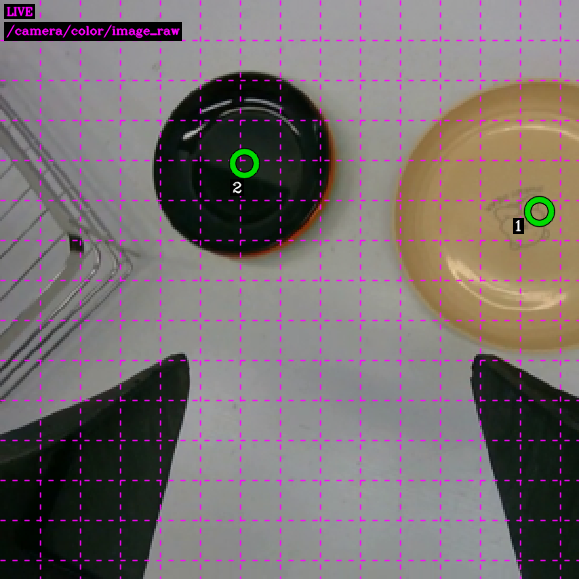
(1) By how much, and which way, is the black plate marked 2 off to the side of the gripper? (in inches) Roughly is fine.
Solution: 3 inches left
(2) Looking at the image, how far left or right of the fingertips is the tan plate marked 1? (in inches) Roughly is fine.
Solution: 6 inches right
